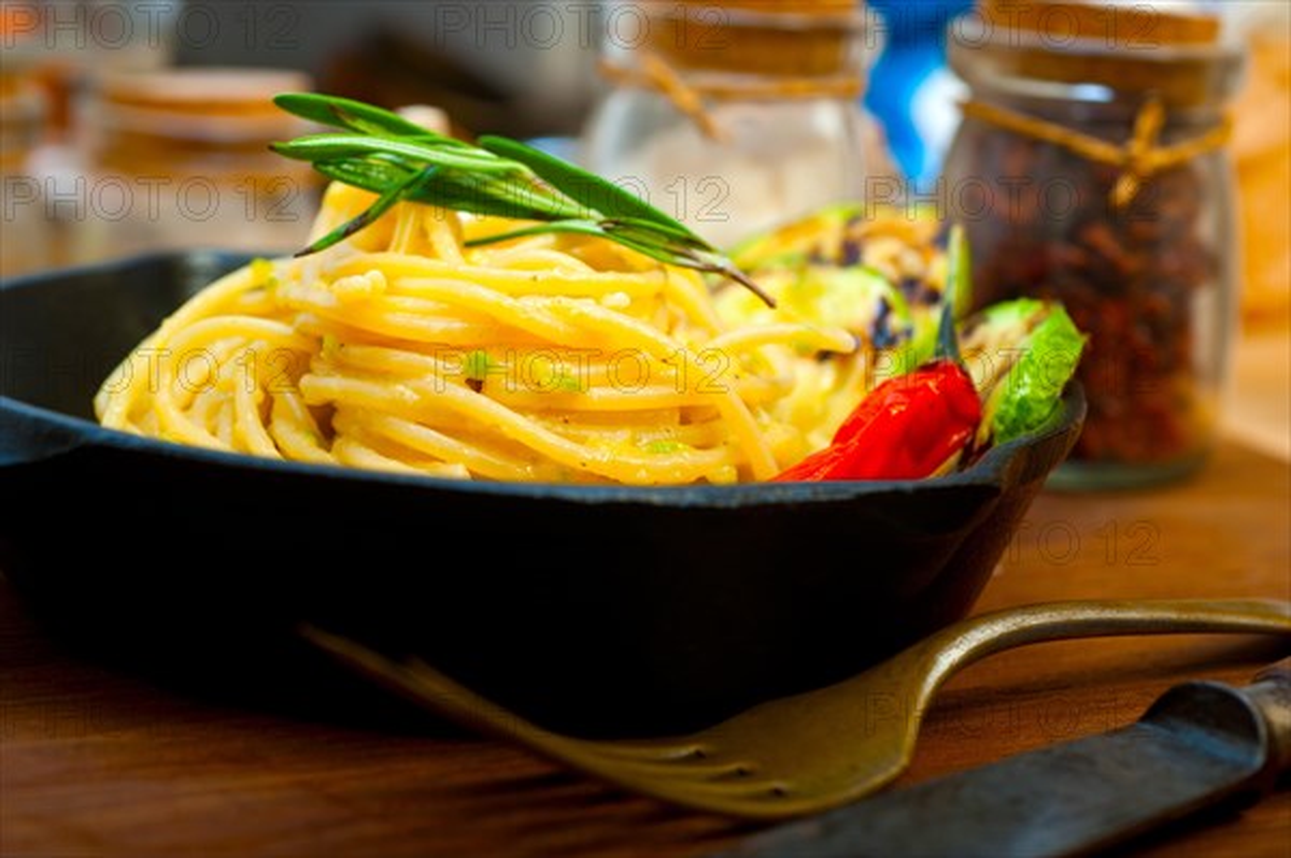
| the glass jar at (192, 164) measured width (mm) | 63 |
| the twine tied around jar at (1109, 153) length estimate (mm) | 52 |
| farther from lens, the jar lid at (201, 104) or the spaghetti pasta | jar lid |
